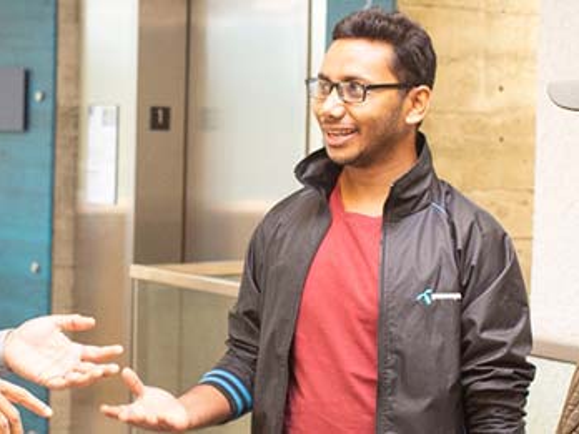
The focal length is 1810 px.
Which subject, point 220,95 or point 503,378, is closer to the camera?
point 503,378

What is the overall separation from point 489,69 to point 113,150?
1943 mm

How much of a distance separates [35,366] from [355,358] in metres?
0.60

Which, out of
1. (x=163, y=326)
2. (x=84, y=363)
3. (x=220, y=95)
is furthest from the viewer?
(x=220, y=95)

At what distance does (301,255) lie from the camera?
3.34 m

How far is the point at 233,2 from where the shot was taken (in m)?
7.34

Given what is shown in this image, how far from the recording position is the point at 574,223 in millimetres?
4572

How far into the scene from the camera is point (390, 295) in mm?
3234

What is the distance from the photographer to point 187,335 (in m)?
5.99

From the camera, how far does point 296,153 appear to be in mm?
7072

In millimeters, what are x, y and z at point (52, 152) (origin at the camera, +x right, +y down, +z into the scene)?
(-1076, -295, 8194)

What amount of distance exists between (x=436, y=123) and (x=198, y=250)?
5.49 ft

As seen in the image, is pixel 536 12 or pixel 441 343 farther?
pixel 536 12

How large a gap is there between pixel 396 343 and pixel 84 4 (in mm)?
5165

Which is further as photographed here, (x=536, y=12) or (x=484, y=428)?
(x=536, y=12)

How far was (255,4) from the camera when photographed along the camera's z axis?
7.18 meters

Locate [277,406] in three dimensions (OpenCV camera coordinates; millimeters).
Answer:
(-23, 345, 3301)

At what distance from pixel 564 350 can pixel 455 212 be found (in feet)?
2.36

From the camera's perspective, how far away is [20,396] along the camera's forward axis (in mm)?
2644

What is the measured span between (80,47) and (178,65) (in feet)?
2.16

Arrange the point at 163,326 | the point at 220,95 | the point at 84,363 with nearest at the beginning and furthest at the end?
the point at 84,363
the point at 163,326
the point at 220,95

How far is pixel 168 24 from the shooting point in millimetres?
7651

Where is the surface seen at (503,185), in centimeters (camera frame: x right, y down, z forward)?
(80, -12, 685)
